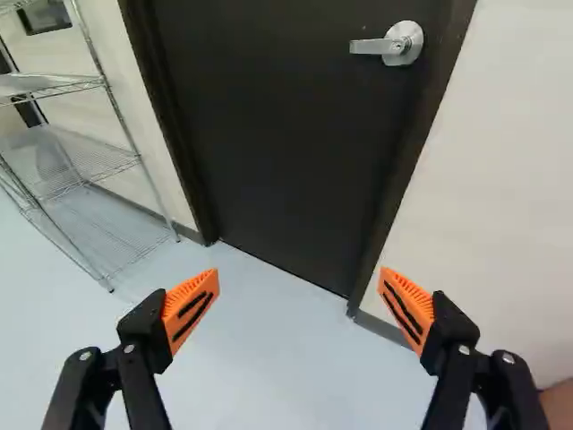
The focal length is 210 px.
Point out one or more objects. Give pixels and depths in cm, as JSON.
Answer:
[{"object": "dark door", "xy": [277, 135], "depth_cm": 72.0}]

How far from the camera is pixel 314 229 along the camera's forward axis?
89.0cm

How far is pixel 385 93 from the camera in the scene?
0.509 meters

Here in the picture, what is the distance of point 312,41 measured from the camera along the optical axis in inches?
20.34

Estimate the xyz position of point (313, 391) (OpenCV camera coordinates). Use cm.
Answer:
(7.3, 61.7, 77.4)

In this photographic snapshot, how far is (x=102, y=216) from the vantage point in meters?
1.488

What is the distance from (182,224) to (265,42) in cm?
107.2

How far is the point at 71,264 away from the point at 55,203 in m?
0.798

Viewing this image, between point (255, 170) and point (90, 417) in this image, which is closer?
point (90, 417)

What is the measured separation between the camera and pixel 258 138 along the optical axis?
2.508ft

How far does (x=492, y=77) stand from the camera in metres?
0.361

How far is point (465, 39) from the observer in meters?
0.354

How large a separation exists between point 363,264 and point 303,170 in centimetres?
40.6

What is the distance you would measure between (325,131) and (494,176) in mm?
421

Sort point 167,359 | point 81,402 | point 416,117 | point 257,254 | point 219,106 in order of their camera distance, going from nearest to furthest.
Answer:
1. point 81,402
2. point 167,359
3. point 416,117
4. point 219,106
5. point 257,254

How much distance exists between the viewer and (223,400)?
74.8 cm

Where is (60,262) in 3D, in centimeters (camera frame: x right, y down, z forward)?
(-134.3, 22.5, 119.1)

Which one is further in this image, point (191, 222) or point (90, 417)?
point (191, 222)
